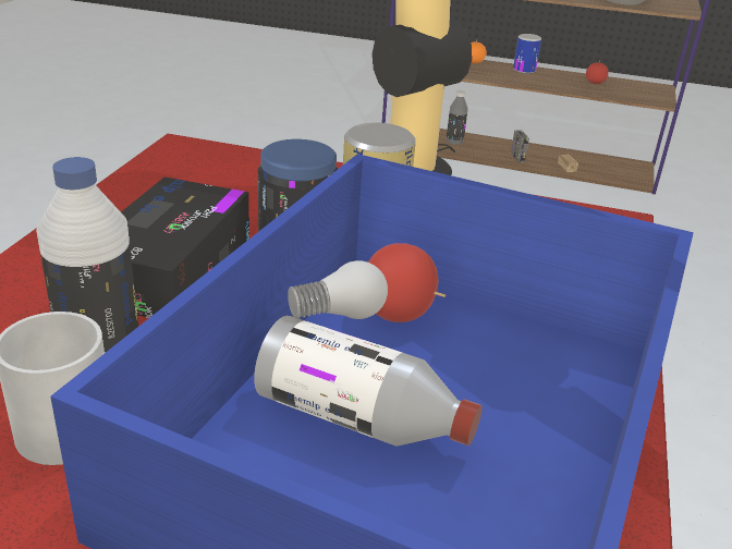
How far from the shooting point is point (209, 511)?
0.418 m

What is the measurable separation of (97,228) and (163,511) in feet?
0.782

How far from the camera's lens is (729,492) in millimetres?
1439

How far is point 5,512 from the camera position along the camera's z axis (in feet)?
1.678

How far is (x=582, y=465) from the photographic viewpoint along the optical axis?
0.581 metres

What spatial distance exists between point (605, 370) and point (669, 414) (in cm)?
103.6

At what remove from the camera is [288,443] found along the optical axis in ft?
1.900

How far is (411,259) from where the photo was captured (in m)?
0.684

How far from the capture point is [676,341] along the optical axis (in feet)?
6.011

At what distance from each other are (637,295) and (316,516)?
0.408 metres

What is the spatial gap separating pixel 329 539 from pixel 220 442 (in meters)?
0.209

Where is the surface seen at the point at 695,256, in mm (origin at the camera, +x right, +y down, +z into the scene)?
(890, -49, 2181)

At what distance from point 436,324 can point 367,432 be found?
18.0cm

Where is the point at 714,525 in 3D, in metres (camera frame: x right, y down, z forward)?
(0.591, 0.427, 1.372)

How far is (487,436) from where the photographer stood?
0.601 meters

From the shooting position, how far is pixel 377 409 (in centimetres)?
55.2

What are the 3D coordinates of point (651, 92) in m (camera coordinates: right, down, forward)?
(0.887, -0.567, 2.500)

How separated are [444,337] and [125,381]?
31.3cm
